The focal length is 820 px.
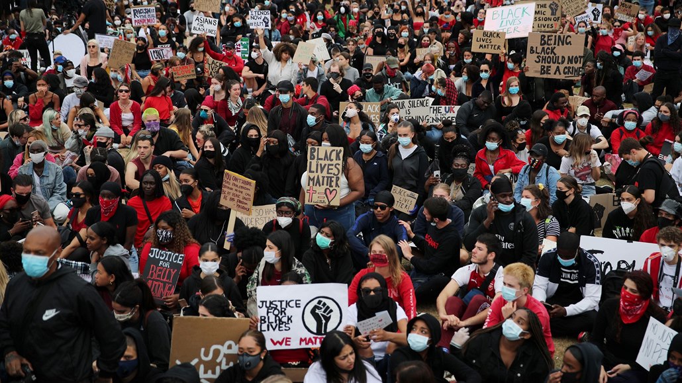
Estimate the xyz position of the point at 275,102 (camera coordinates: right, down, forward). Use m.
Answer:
(-1.14, -1.54, 14.22)

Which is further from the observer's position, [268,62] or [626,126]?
[268,62]

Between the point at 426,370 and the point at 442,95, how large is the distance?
923 centimetres

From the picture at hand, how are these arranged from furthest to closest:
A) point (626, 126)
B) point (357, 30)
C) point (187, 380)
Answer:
point (357, 30)
point (626, 126)
point (187, 380)

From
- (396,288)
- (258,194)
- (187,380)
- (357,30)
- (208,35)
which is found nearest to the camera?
(187,380)

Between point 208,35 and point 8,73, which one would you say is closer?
point 8,73

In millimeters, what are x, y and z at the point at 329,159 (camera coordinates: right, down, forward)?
(-140, -383, 9883)

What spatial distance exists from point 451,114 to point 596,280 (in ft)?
19.6

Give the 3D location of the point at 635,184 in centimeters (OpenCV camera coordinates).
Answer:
(363, -8, 1011)

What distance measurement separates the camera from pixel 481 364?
21.6 ft

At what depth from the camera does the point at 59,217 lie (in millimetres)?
10227

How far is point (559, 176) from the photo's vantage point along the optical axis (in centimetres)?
1041

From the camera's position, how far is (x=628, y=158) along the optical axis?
432 inches

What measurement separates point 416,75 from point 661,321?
9.94 metres

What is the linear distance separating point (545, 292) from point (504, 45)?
30.2 ft

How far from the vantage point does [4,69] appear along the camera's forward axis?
1655cm

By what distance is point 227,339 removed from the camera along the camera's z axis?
21.2 ft

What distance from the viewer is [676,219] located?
8570 mm

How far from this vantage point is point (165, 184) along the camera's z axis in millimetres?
10273

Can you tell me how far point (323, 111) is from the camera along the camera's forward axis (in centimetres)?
1228

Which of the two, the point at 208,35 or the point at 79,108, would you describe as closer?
the point at 79,108

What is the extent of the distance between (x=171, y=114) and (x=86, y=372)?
882 cm

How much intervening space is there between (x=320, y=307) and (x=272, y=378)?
3.92 feet
